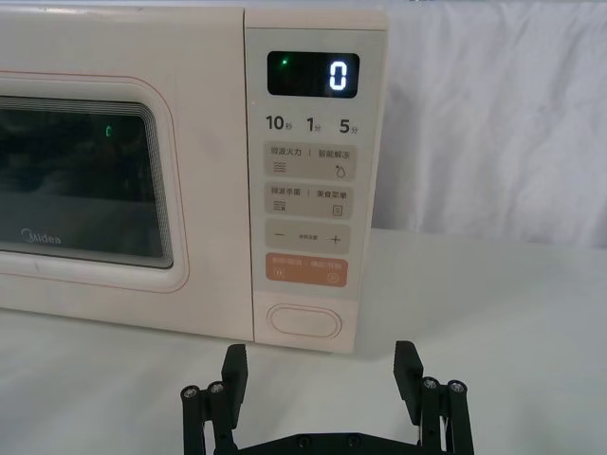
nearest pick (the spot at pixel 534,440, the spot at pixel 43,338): spot at pixel 534,440
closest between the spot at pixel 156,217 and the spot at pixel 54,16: spot at pixel 54,16
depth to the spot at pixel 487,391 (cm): 29
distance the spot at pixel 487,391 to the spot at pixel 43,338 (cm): 37
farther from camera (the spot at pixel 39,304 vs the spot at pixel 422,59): spot at pixel 422,59
